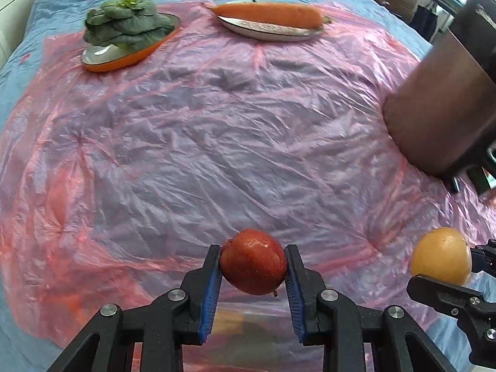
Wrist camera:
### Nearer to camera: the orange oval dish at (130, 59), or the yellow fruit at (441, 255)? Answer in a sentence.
Looking at the orange oval dish at (130, 59) and the yellow fruit at (441, 255), the camera sits closer to the yellow fruit.

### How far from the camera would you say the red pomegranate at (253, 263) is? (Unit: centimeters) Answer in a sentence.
The estimated depth of the red pomegranate at (253, 263) from the camera is 9.6 centimeters.

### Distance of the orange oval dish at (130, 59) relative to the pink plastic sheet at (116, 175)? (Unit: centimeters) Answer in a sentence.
The vector from the pink plastic sheet at (116, 175) to the orange oval dish at (130, 59) has a length of 17.6 centimeters.

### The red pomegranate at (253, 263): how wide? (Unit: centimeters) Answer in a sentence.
Edge to edge, the red pomegranate at (253, 263) spans 3.2 centimeters.

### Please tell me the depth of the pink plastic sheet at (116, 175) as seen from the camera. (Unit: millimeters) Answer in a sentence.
The range from the camera to the pink plastic sheet at (116, 175) is 181 millimeters.

